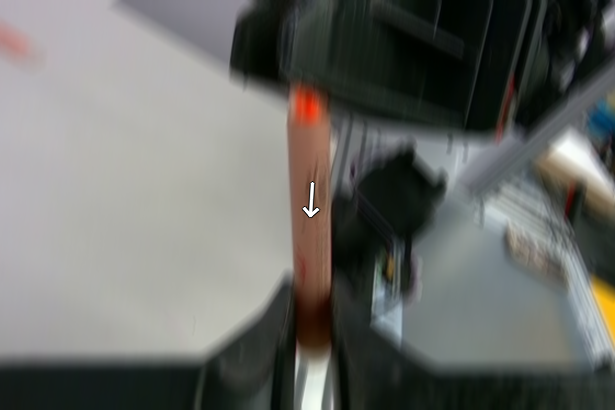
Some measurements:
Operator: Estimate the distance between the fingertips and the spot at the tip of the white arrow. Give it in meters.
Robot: 0.043
